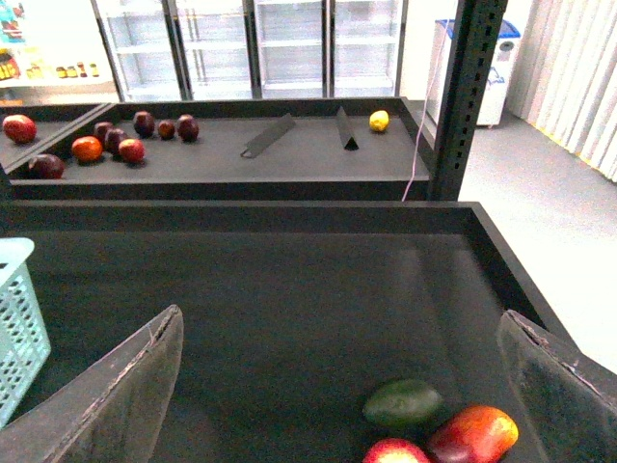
Distance of the green fruit seen at [404, 403] relative to the red-and-orange fruit seen at [472, 435]? Tell me briefly.
approx 0.080 metres
Tell me if the green fruit seen at [404, 403] would slide into a 0.027 metres opening without touching the sides. Reply YES or NO.
NO
How long is the green fruit seen at [404, 403] please? Tell me briefly.
close to 0.095 metres
